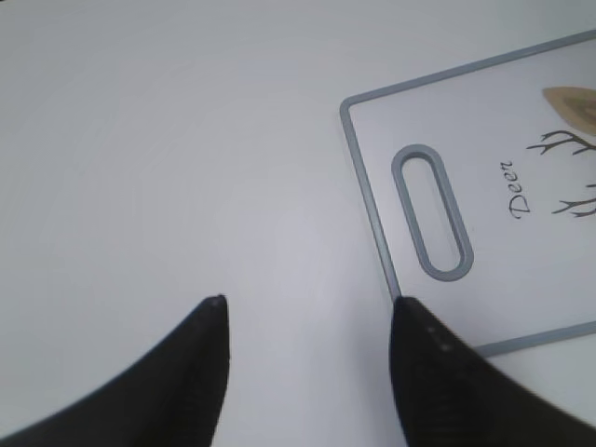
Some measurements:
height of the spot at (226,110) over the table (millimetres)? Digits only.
0
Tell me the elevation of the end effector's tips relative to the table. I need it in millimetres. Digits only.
243
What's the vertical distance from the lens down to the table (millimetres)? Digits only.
366
